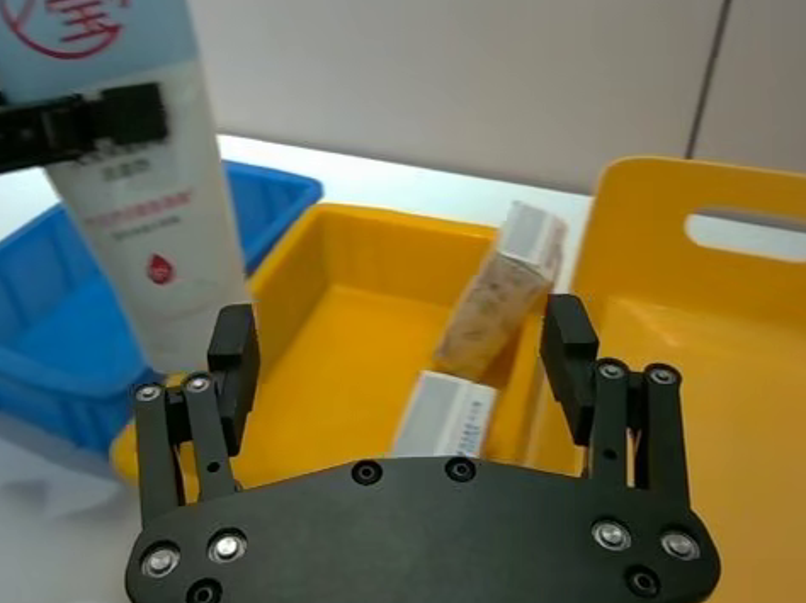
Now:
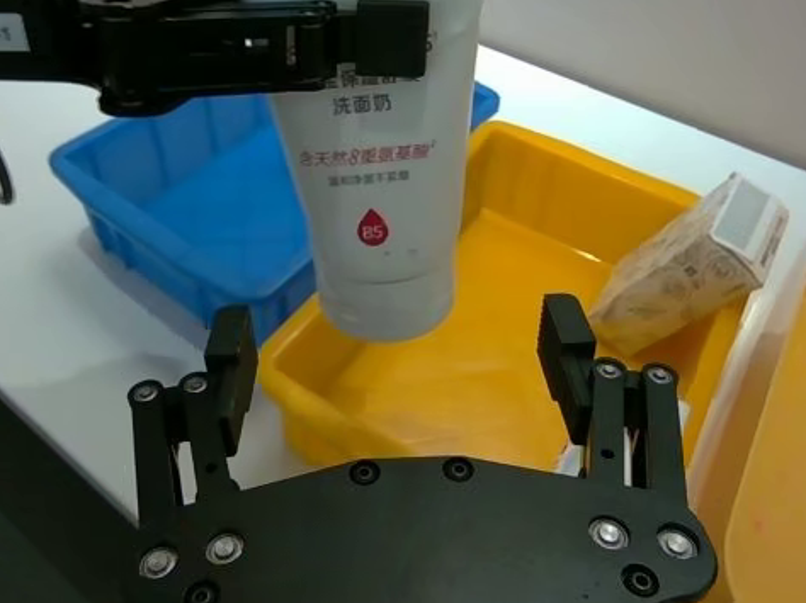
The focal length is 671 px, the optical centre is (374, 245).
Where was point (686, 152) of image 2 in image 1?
[502, 203]
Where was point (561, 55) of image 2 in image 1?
[382, 144]
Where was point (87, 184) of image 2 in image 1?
out of view
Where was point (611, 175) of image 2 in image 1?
[425, 228]
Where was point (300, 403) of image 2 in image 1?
hidden
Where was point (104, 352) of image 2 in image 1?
out of view
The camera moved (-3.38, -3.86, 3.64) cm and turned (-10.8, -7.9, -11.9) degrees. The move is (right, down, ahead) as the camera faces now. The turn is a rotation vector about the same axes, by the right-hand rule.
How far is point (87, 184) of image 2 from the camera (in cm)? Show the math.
Match in image 1: out of view, so can't triangulate
Depth ~ 37.9 cm
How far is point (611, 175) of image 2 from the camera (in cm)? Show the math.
Match in image 1: (425, 228)
Lens distortion: small
Corrected for the turn = (425, 228) rotated by (10.8, 7.9, 11.9) degrees = (537, 120)
Parallax in x = 537 - 611 = -74 px
Pixels from centre = 537 - 374 = 163 px
Depth = (focal length * move right - pixels from centre * move ahead) / parallax = (671 * (-3.38) - 163 * 3.64) / (-74) = (-2267.98 - 593.32) / (-74) = -2861.3 / (-74) = 38.7 cm
